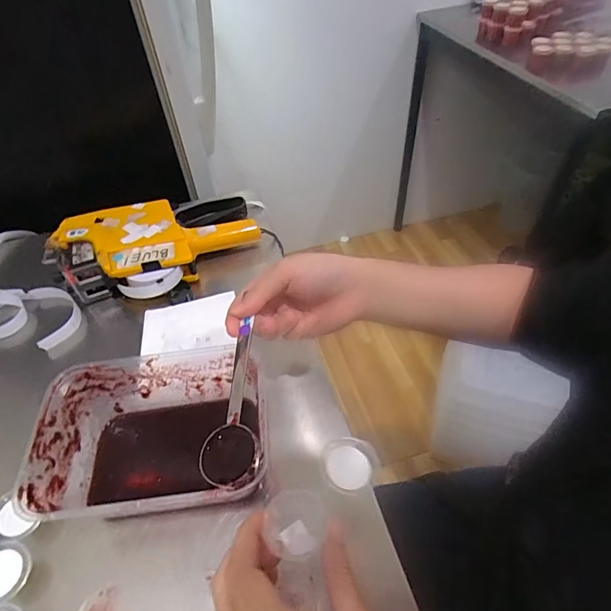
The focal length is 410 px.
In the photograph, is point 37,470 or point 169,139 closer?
point 37,470

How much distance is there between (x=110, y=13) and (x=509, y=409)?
2.887 ft

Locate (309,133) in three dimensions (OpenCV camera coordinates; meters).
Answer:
(0.012, -0.565, 1.338)

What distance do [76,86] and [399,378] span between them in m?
0.989

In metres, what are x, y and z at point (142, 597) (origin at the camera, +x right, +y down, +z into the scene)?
(-0.117, 0.209, 0.292)

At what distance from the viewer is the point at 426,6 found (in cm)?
104.5

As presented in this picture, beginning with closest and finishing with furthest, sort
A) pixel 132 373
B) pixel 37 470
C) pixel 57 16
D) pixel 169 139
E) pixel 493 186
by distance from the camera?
pixel 37 470, pixel 132 373, pixel 57 16, pixel 169 139, pixel 493 186

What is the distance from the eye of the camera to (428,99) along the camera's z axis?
1074 millimetres

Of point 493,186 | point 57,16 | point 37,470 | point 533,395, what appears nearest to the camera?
point 37,470

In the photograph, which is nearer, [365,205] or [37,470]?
[37,470]

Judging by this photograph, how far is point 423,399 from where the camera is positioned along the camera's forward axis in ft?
3.855

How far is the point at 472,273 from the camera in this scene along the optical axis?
39.2 centimetres

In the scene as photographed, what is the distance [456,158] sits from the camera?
4.462 feet

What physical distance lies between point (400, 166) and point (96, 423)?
4.253 ft

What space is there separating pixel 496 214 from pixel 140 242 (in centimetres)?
150.8

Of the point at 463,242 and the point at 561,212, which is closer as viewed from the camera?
the point at 561,212

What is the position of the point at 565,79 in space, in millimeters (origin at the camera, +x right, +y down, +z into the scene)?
(508, -442, 796)

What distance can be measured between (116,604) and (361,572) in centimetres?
24.8

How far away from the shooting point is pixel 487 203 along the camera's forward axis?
158.2 cm

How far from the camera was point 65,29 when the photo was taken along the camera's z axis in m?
0.503

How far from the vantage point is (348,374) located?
1.175m

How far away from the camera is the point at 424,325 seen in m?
0.378

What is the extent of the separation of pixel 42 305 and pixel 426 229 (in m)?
1.263
